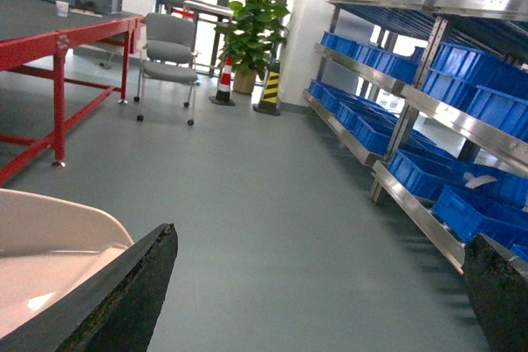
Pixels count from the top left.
<question>how much left or right till im lined up with the tray at x=53, y=238
Measure in cm. Just the number. Positive means right.</question>
<answer>-18.6</answer>
<question>How far ahead of the fingertips, along the gripper's axis, is the tray at x=53, y=238 in cm? Just the number.</question>
<answer>11.7</answer>
